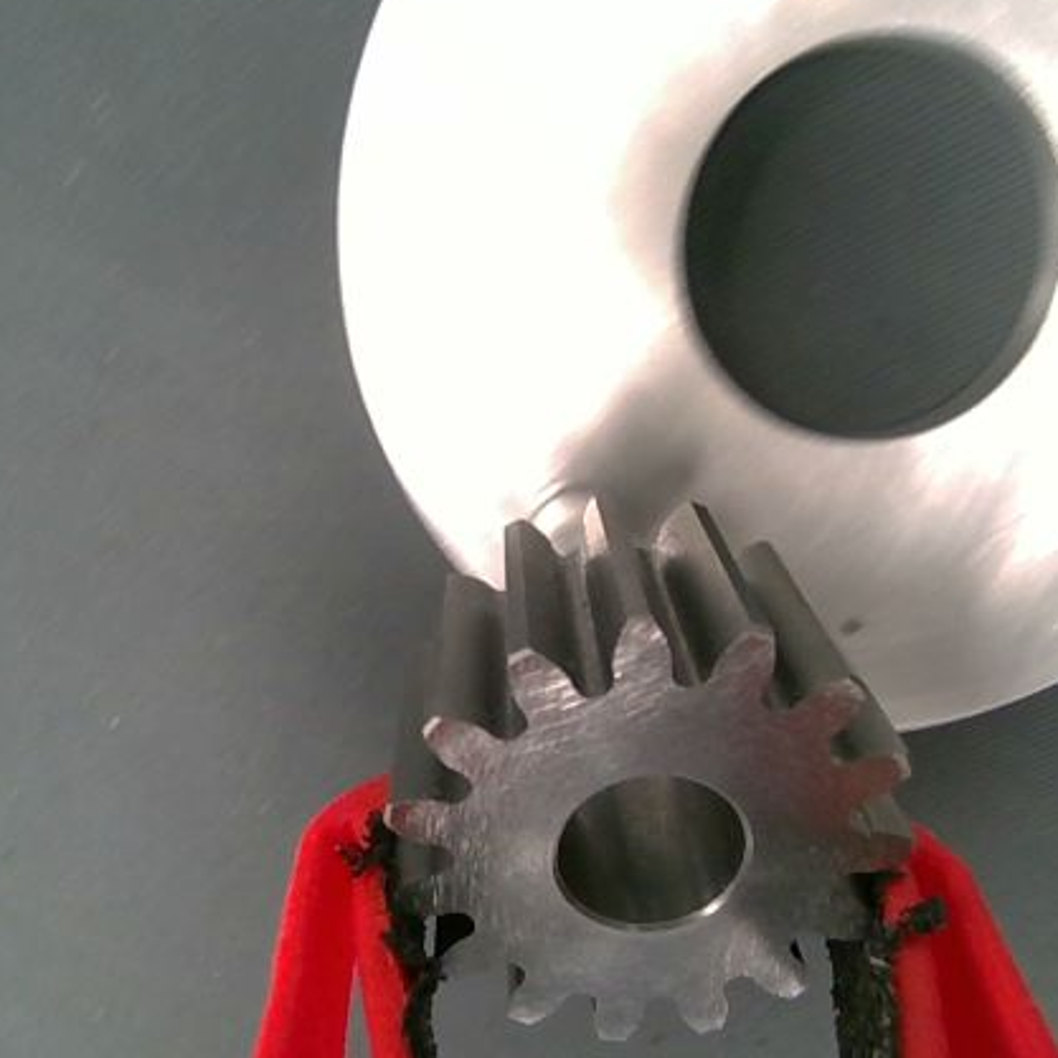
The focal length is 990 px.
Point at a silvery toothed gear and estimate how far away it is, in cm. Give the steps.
Location: (688, 813)
Edges: (502, 591), (773, 992)
Span in the image = √((773 − 502)² + (992 − 591)²) = 484 px
Real span ≈ 4.2 cm
Depth = focal length × real span / span in the image = 990 × 4.2 / 484 = 8.6 cm
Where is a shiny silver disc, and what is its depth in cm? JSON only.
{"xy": [541, 102], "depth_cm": 11.7}
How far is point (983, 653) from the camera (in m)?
0.139
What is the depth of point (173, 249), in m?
0.129
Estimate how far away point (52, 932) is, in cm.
16.1
